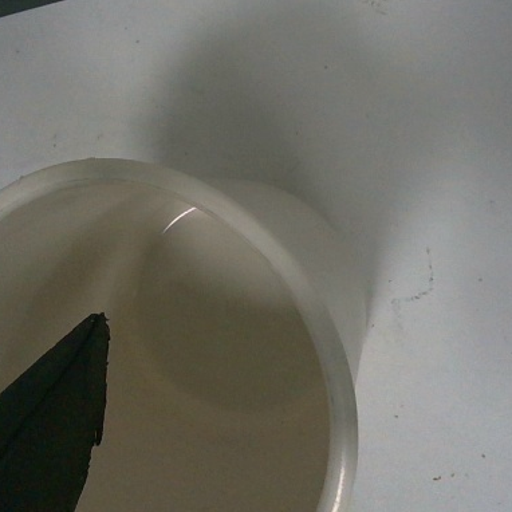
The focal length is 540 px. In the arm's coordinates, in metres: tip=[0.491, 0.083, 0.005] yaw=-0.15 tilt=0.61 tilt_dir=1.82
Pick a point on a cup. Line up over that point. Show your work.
Cup: at (231, 296)
Going straight down, the gripper lands at: (302, 316)
Error right in the image ≈ -0.041 m
Error up in the image ≈ -0.010 m, ignoring height (the point only appears above the landing spot because of the viewpoint)
Image right, in the arm's axes = (cos(yaw), sin(yaw)) = (cos(-0.15), sin(-0.15)) = (0.989, -0.149)
Image up, in the arm's axes = (-sin(yaw), cos(yaw)) = (0.149, 0.989)
Move = error right × image right + error up × image up = -0.041 × (0.989, -0.149) + (-0.010) × (0.149, 0.989) = (-0.042, -0.004) m
New position = tip + move = (0.491, 0.083) + (-0.042, -0.004) = (0.449, 0.079) m
Length of the move = √((-0.042)² + (-0.004)²) = 0.042 m
Lined up to begin with (within 0.02 m)? 0.042 ≥ 0.02, so no
